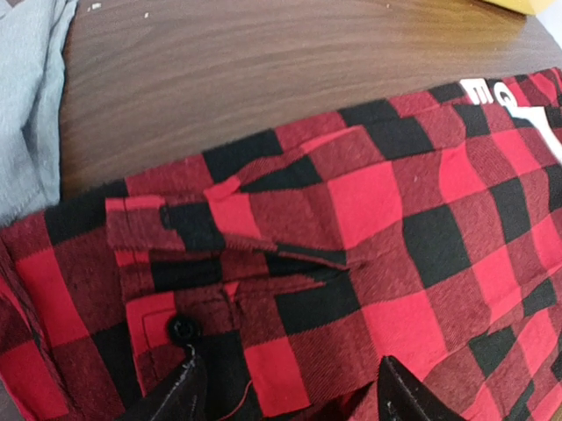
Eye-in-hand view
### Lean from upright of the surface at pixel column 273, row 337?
84°

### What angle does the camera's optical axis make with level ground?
71°

